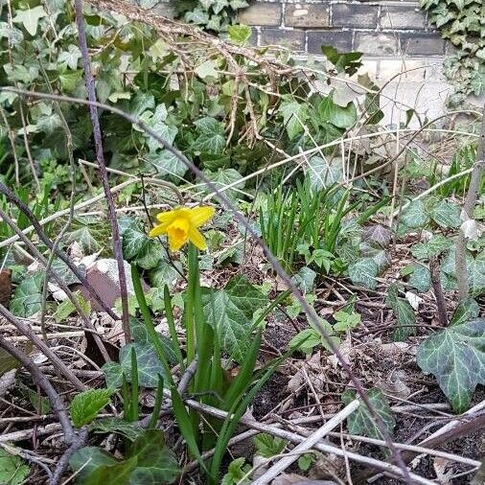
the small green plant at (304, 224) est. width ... 0.158 m
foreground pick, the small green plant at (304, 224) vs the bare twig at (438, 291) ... The bare twig
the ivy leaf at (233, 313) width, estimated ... 0.070 m
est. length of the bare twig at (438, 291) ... 0.088 m
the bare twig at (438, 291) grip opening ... 0.010 m
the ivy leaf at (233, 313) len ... 0.101 m
